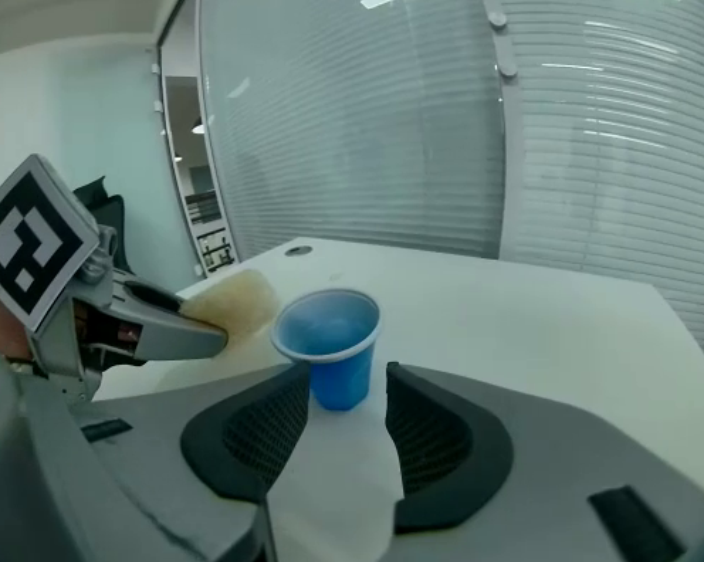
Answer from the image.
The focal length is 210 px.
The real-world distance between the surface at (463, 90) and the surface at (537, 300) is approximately 363 mm.
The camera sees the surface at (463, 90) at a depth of 268 mm.
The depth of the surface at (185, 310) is 147 mm.
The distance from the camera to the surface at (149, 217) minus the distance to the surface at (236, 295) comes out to 997 mm.
